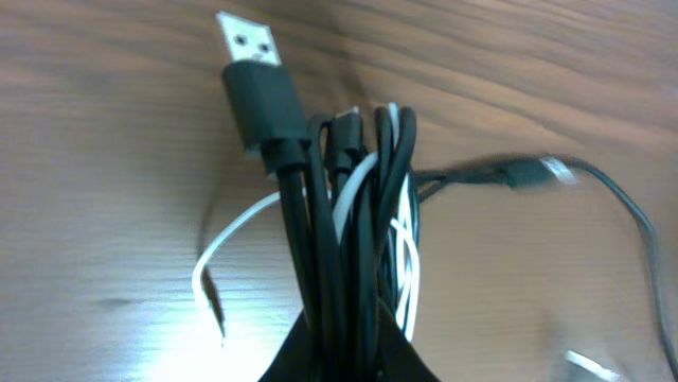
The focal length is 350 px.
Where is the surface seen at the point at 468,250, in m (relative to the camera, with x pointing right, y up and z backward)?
(0.074, -0.034, -0.200)

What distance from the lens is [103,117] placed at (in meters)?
0.15

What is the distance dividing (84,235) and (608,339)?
1.037ft

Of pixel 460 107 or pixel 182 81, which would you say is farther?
pixel 460 107

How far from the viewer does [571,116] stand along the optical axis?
220mm

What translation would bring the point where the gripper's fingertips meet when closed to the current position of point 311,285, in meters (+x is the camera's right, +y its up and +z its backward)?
(-0.005, 0.014, 0.023)

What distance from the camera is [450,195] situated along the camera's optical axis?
19.6cm

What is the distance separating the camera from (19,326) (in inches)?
5.56

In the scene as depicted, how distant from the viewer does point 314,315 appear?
71 mm

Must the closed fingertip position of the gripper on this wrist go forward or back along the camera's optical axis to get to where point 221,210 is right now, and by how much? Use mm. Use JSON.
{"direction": "forward", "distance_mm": 67}

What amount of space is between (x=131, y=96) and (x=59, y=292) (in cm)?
9.0

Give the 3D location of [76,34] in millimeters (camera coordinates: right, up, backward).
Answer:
(-113, 67, -145)

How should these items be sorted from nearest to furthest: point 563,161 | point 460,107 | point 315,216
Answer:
1. point 315,216
2. point 460,107
3. point 563,161

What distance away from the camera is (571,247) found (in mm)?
222

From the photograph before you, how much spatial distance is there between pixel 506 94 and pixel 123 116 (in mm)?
205

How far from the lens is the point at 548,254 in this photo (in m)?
0.22

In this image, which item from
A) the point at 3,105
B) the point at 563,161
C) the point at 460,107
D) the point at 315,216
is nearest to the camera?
the point at 315,216

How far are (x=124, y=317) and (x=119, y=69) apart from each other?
0.11 metres

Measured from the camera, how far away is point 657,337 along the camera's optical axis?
24.5cm

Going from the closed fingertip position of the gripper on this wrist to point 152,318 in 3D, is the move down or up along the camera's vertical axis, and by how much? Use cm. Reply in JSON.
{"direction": "down", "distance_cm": 2.4}

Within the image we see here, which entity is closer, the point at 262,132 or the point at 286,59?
the point at 262,132

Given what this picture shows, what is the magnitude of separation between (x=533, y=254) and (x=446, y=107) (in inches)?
4.21

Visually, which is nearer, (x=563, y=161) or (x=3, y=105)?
(x=3, y=105)

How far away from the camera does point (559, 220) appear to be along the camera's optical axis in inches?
8.60

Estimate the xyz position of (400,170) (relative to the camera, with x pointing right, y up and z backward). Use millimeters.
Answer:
(16, 6, -94)

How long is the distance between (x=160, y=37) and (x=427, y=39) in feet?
0.44

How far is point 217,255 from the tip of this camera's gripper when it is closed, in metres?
0.09
